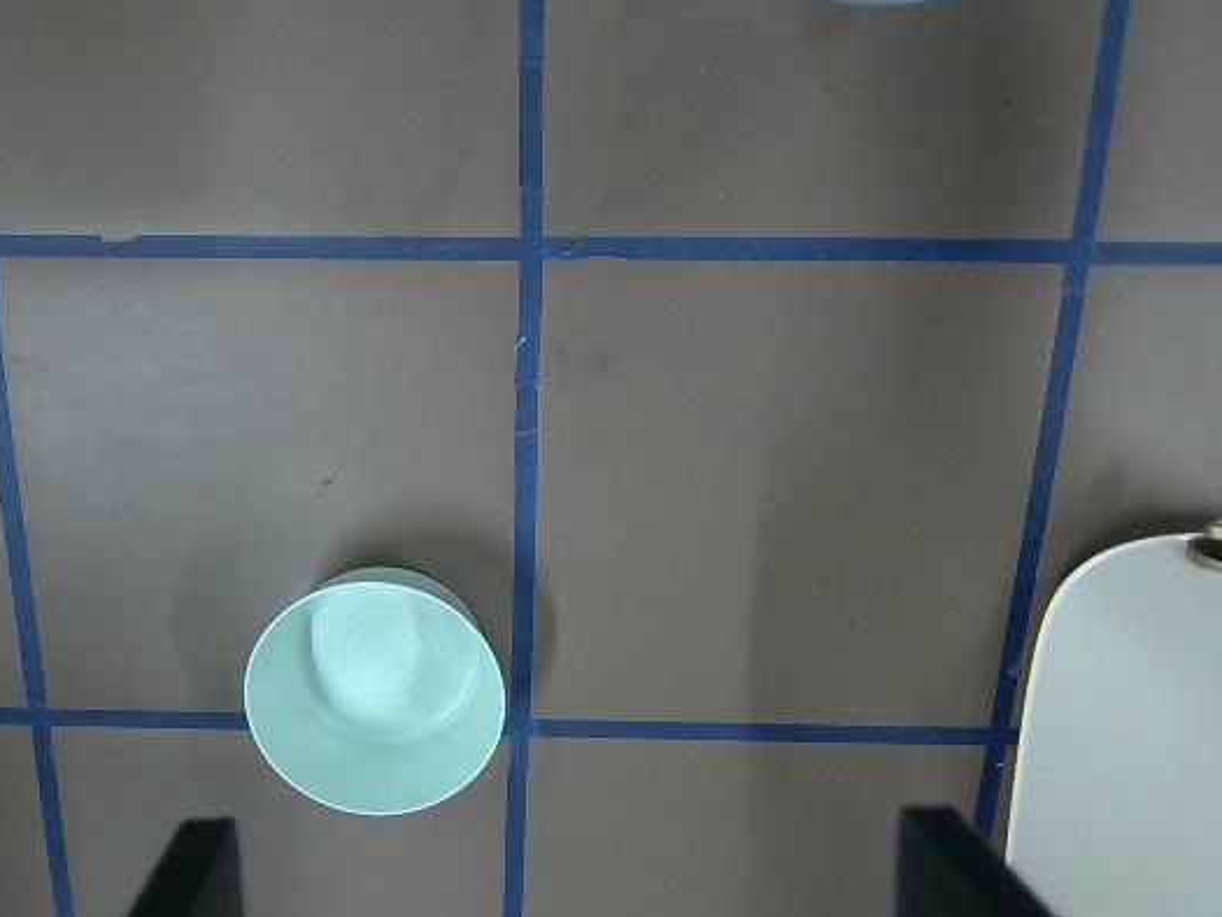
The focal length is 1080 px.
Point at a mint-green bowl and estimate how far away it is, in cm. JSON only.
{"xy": [375, 701], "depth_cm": 53.7}
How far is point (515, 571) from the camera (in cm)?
51.5
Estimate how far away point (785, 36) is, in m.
0.440
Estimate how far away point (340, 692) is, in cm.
53.7
